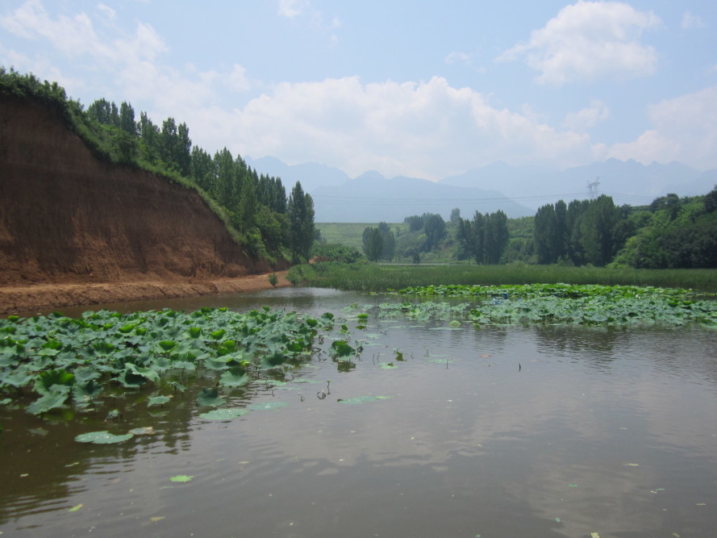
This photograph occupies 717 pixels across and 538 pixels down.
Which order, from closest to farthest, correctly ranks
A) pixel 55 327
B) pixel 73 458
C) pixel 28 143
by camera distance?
pixel 73 458
pixel 55 327
pixel 28 143

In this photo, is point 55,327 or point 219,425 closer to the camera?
point 219,425

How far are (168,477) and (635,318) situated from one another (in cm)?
1607

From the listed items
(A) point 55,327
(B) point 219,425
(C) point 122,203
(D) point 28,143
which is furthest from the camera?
(C) point 122,203

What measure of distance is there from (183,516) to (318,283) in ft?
119

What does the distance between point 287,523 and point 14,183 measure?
2398 centimetres

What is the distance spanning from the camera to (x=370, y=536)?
390cm

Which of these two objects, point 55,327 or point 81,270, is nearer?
point 55,327

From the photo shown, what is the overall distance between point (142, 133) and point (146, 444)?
47.7 meters

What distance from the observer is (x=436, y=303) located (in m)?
23.2

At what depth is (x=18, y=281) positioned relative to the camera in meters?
21.3

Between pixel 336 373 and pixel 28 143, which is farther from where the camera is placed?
pixel 28 143

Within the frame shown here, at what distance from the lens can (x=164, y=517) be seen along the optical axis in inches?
164

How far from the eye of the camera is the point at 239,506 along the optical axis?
4345mm

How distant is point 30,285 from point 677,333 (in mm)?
23823

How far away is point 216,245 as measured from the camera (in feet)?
121

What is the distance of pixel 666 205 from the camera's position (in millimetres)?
69974

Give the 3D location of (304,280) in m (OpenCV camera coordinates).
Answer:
(-4.81, 1.03, 45.60)

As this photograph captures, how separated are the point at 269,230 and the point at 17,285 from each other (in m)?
30.3

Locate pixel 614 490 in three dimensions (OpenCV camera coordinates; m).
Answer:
(2.36, 2.04, 4.62)

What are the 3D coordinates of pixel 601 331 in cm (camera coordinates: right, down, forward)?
(699, 179, 1451)

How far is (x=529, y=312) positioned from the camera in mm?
18080

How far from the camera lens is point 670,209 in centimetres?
6365
